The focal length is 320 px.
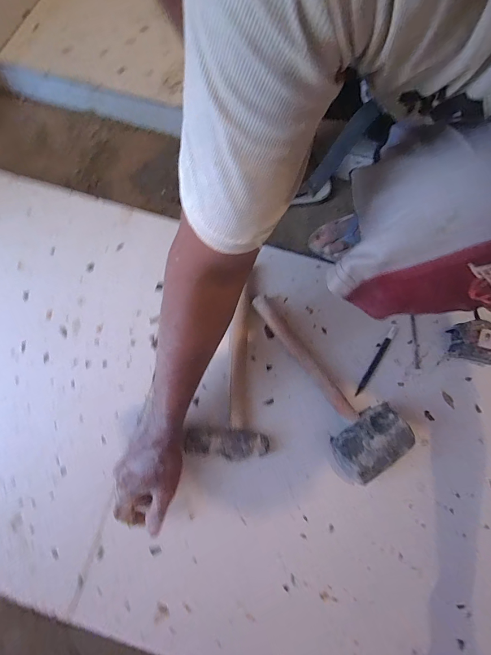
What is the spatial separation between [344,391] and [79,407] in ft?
1.36

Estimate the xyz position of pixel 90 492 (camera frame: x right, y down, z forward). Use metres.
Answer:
(-0.223, 0.232, 0.465)

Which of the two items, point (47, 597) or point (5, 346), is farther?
point (5, 346)

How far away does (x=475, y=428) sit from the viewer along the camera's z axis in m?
0.56

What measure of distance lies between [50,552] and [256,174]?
539mm

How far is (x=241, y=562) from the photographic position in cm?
47.7

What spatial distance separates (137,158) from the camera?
64.1 centimetres

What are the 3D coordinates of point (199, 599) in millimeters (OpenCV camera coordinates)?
(-64, 356, 455)

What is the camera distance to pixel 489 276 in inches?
8.93

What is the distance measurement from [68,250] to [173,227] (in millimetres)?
195

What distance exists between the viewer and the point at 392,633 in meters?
0.48

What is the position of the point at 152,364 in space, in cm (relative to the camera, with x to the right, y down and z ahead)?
(-15.3, 5.8, 52.1)

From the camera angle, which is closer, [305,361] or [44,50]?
[305,361]

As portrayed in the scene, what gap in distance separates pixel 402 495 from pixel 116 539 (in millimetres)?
415

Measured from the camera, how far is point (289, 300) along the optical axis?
1.891 feet

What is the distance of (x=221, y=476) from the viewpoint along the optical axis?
1.612 feet

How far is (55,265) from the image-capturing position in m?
0.55

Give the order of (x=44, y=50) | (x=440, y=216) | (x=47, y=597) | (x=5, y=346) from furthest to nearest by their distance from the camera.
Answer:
1. (x=44, y=50)
2. (x=5, y=346)
3. (x=47, y=597)
4. (x=440, y=216)

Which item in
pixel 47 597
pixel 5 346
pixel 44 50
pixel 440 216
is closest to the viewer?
pixel 440 216

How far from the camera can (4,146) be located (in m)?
0.61

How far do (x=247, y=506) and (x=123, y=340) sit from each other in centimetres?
31.5

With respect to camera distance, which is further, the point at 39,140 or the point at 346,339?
the point at 39,140

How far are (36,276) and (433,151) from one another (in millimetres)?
588
